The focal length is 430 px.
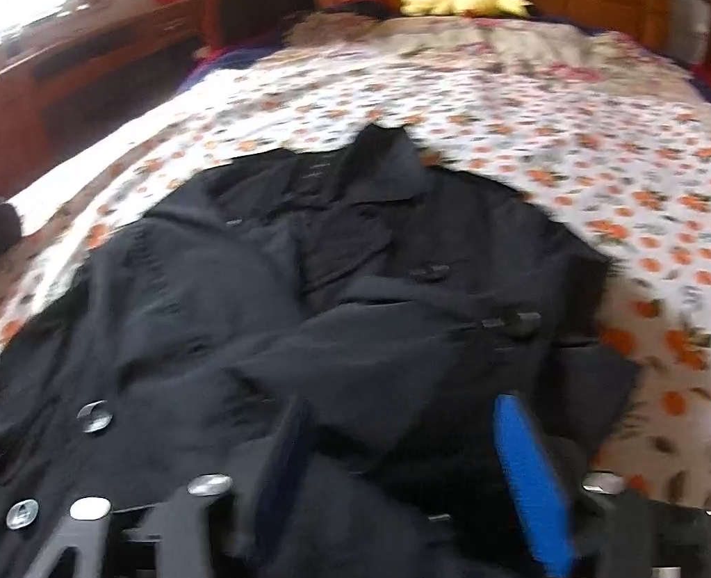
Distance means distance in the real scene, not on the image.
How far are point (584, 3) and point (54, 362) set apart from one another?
187.7 centimetres

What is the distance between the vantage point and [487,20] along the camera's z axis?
1213mm

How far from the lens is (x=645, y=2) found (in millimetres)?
1112

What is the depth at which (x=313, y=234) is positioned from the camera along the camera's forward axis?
39.6 centimetres

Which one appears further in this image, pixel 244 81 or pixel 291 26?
pixel 291 26

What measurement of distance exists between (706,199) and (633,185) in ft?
0.343

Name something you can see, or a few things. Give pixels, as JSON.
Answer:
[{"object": "coat", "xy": [340, 294]}, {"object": "desk", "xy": [62, 71]}]

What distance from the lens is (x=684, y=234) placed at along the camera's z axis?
1.192 feet

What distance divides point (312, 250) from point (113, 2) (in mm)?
2008

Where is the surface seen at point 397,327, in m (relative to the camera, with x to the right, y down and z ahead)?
(0.023, 0.021, 0.233)

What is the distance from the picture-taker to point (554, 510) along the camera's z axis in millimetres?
65

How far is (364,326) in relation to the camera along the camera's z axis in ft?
0.780

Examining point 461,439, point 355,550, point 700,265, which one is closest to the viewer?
point 355,550

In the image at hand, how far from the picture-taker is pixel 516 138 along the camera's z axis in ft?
1.855

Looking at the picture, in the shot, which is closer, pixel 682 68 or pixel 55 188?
pixel 55 188

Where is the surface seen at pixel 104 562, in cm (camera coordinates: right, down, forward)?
(-4.4, 4.5, 5.2)

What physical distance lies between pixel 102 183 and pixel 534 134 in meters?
0.656

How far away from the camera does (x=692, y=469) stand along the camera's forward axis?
0.628ft
